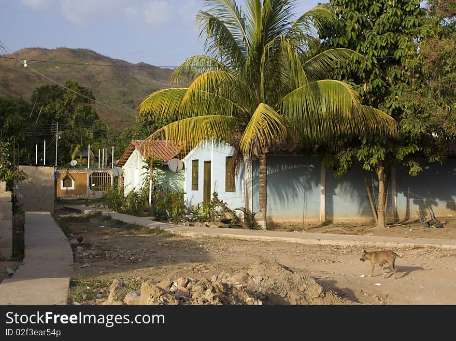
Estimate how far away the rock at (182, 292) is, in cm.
684.2
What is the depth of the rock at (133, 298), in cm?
656.6
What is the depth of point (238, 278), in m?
7.83
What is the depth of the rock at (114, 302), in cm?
650.4
